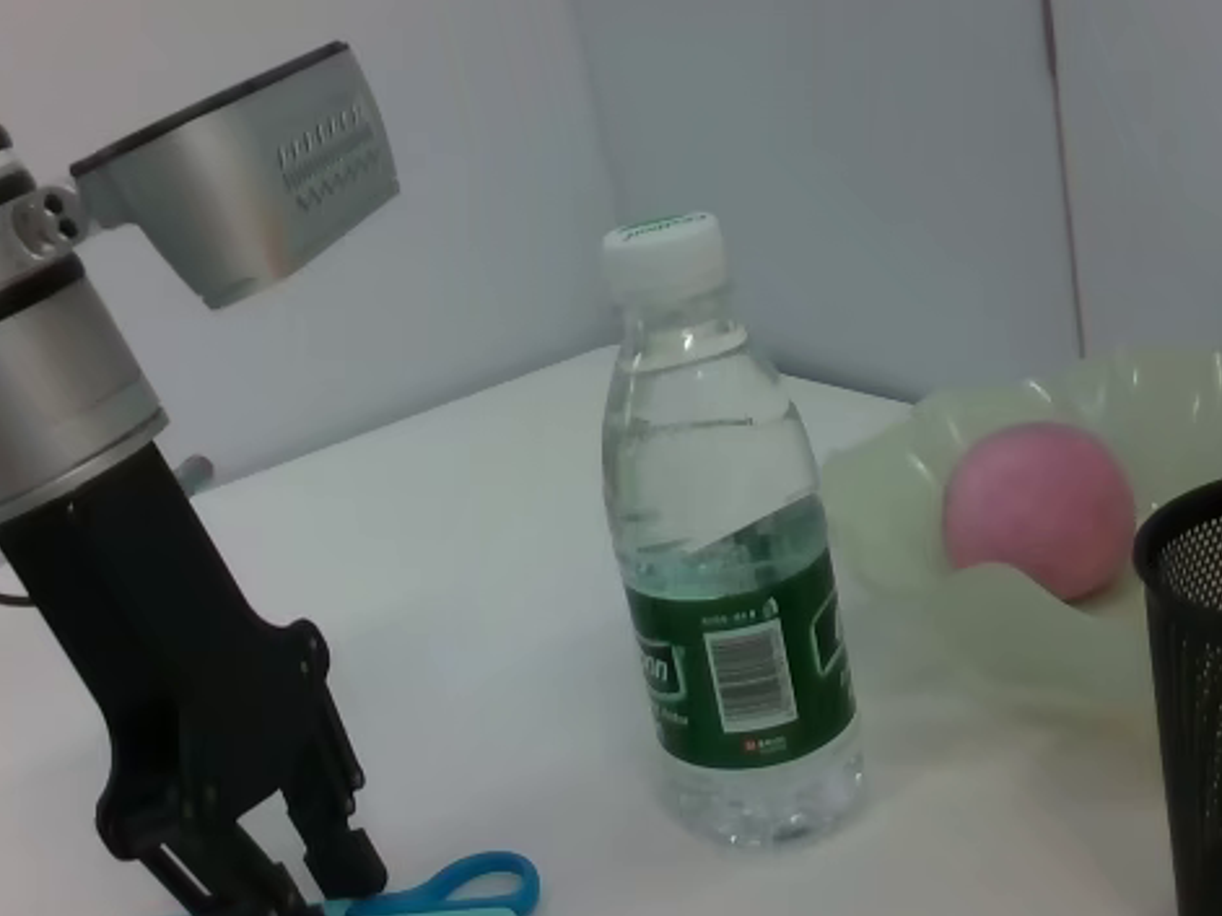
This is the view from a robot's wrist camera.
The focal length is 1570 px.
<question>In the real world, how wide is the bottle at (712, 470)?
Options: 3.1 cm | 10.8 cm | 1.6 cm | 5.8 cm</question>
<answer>5.8 cm</answer>
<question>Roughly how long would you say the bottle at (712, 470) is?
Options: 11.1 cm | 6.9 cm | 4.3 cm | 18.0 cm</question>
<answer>18.0 cm</answer>
